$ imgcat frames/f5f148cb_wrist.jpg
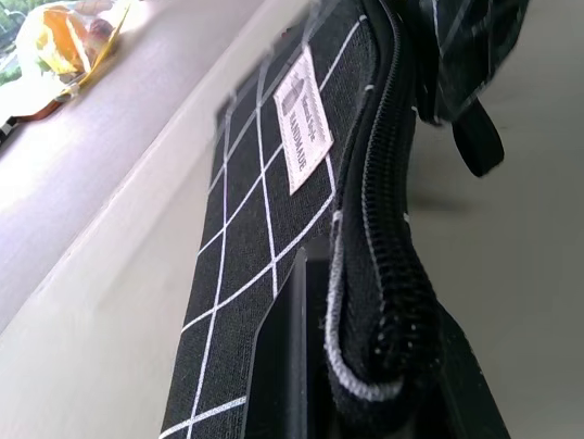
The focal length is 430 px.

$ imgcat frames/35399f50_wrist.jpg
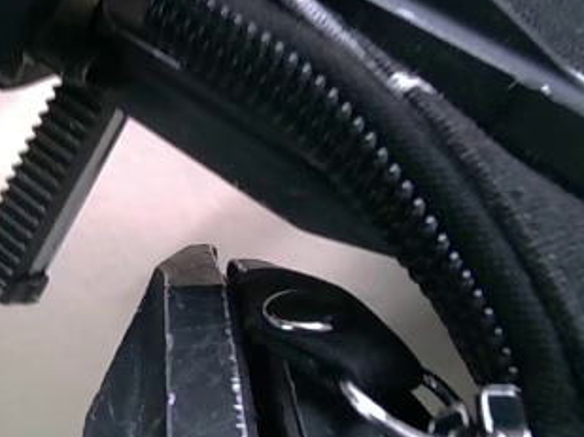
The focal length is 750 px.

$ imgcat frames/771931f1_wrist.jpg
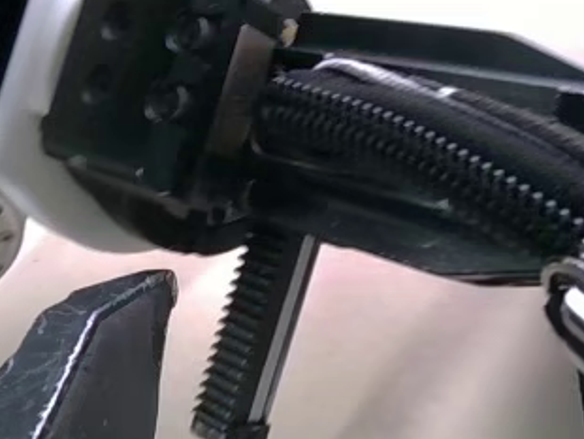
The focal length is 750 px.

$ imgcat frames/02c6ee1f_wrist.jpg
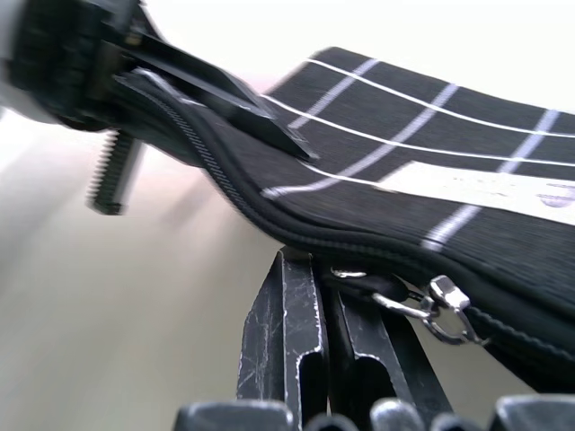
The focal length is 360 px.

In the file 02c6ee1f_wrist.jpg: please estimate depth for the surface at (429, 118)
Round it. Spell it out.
Fourteen centimetres
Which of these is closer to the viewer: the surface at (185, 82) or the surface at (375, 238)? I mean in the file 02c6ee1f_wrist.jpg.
The surface at (375, 238)
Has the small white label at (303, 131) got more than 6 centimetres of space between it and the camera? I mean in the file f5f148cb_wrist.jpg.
Yep
